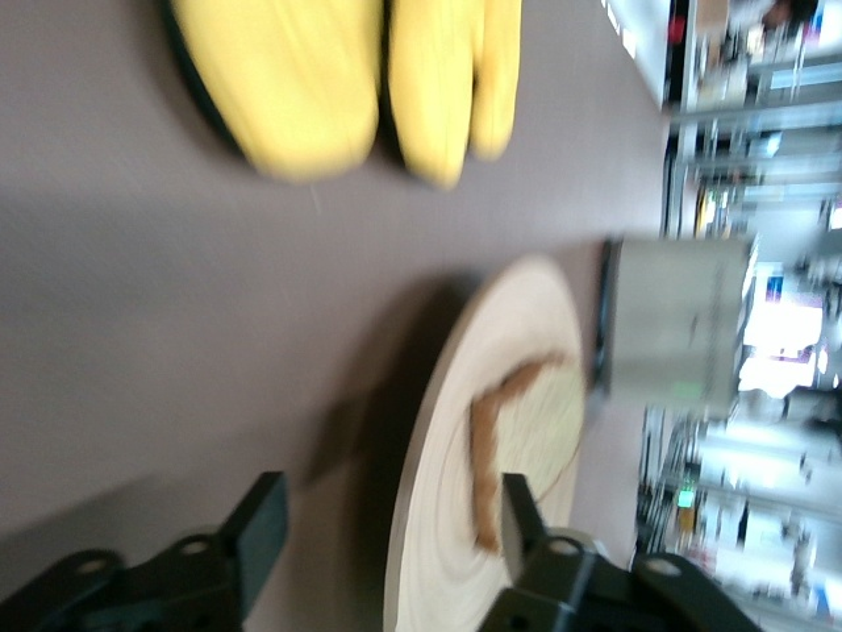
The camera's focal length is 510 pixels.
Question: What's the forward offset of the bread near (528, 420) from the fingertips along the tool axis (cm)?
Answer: Approx. 21.7 cm.

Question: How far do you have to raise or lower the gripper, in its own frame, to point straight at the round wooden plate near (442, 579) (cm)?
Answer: It's 10.3 cm down in the gripper's frame.

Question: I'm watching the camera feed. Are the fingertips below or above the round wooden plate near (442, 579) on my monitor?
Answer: The fingertips appear above the round wooden plate near (442, 579) in the image.

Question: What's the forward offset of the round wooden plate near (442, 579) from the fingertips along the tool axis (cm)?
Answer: Approx. 12.9 cm.

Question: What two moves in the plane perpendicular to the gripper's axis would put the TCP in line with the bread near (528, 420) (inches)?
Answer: Go 3.4 in to the right and 1.2 in down.

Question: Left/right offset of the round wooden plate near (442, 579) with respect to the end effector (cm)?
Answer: Best guess: 2.1 cm to the right.

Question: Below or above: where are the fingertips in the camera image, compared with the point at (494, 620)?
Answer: The fingertips appear above the point at (494, 620) in the camera image.

